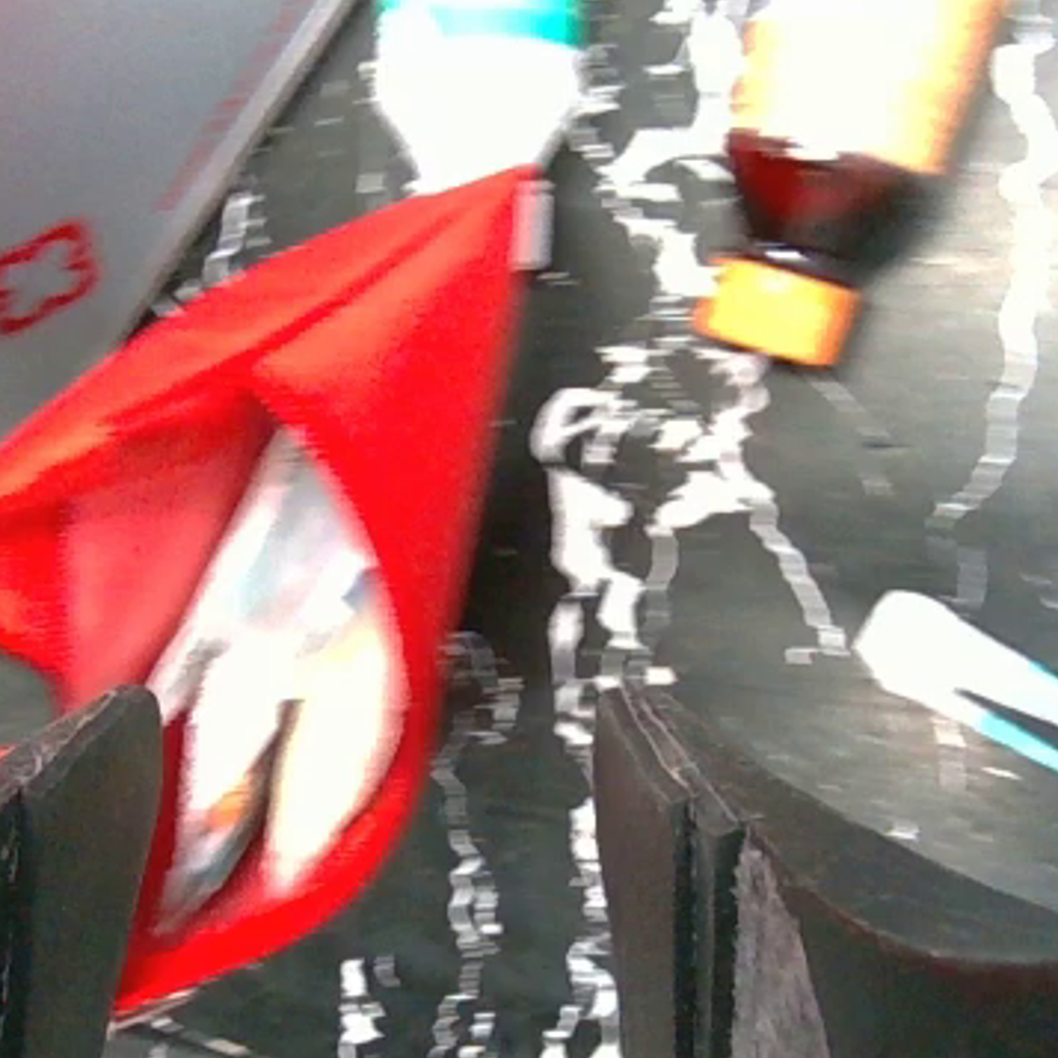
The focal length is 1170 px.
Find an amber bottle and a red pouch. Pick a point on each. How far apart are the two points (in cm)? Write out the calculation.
Amber bottle: pixel (872, 31), depth ~ 21.1 cm
Red pouch: pixel (366, 342), depth ~ 19.6 cm
Gap across the image ~ 10.9 cm
Depth gap = 21.1 - 19.6 = 1.5 cm
Distance = sqrt(gap across the image**2 + depth gap**2) = sqrt(10.9**2 + 1.5**2) = 11.0 cm
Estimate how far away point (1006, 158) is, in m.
0.239
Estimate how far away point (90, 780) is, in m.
0.119
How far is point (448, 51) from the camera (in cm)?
25.0
